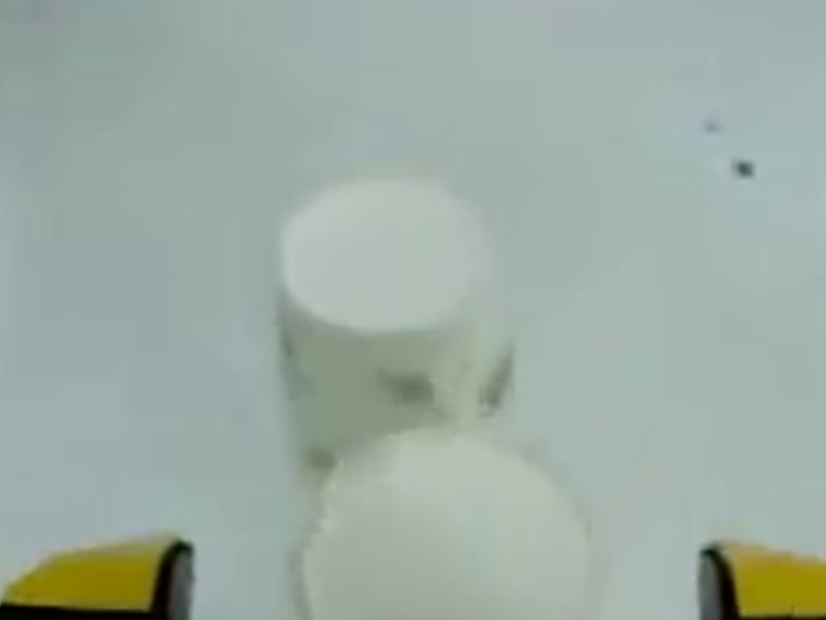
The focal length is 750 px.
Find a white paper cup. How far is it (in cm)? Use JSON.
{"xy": [393, 338], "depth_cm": 15.5}
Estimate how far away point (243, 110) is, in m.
0.358
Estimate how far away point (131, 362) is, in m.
0.242
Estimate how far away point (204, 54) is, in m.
0.404
